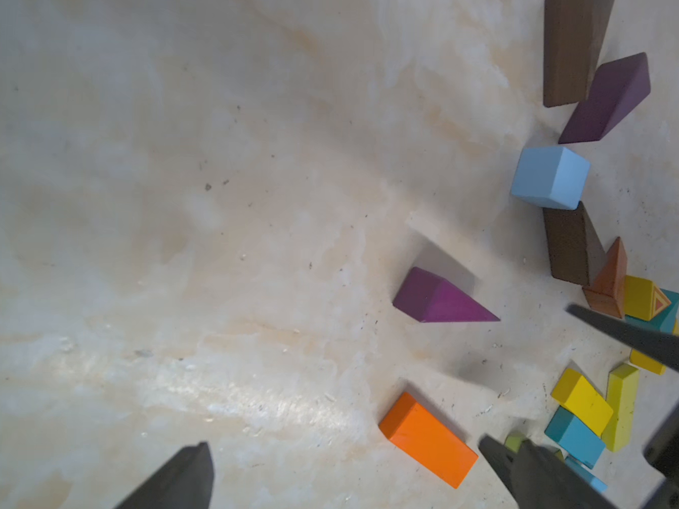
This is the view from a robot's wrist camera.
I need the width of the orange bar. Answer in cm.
2.7
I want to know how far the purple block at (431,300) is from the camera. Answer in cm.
18.8
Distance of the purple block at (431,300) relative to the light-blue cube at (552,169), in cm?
11.0
